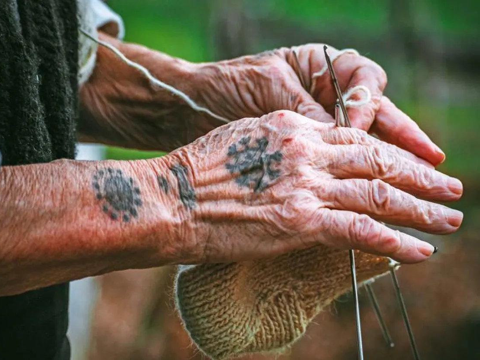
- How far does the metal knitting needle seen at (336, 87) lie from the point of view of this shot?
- Maybe 557 millimetres.
